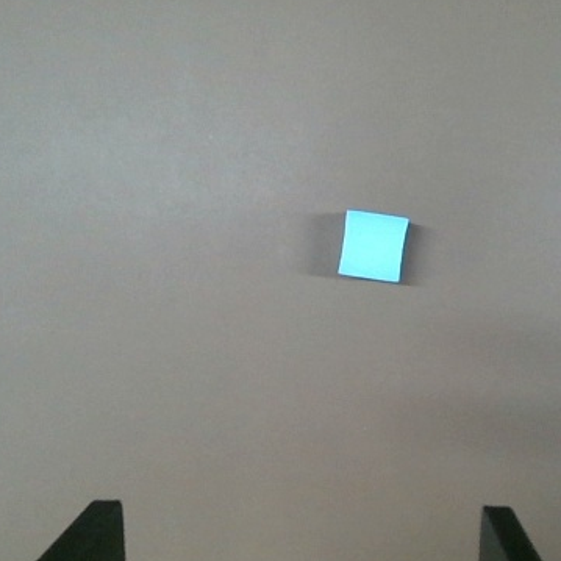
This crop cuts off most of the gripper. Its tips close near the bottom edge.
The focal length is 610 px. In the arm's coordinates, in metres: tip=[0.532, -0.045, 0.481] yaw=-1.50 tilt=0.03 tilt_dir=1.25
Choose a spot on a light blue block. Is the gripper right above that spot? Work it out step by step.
Light blue block: pixel (375, 247)
Going straight down, the gripper lands at: (342, 334)
Error right in the image ≈ 0.034 m
Error up in the image ≈ 0.090 m
Image right, in the arm's axes = (cos(yaw), sin(yaw)) = (cos(-1.50), sin(-1.50)) = (0.071, -0.997)
Image up, in the arm's axes = (-sin(yaw), cos(yaw)) = (0.997, 0.071)
Move = error right × image right + error up × image up = 0.034 × (0.071, -0.997) + 0.090 × (0.997, 0.071) = (0.092, -0.028) m
New position = tip + move = (0.532, -0.045) + (0.092, -0.028) = (0.624, -0.073) m
Distance to move = √(0.092² + (-0.028)²) = 0.096 m
Lined up (within 0.02 m)? 0.096 ≥ 0.02, so no
